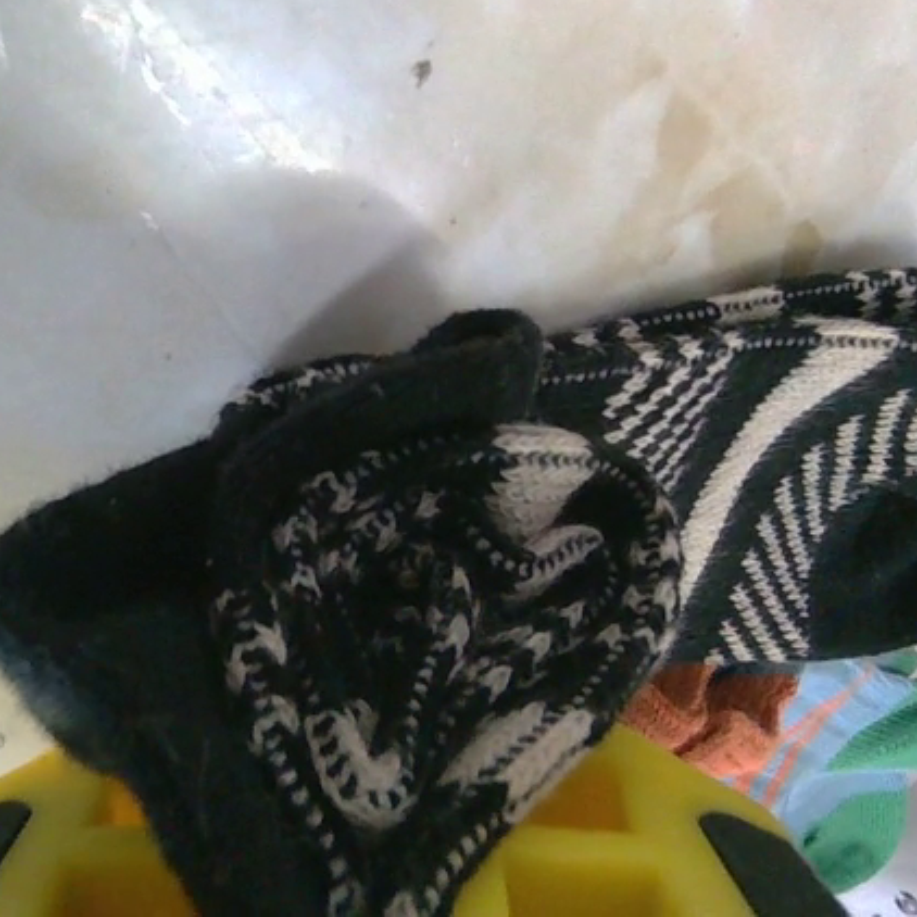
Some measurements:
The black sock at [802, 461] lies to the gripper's right.
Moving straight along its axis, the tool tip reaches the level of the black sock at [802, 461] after 3 centimetres.
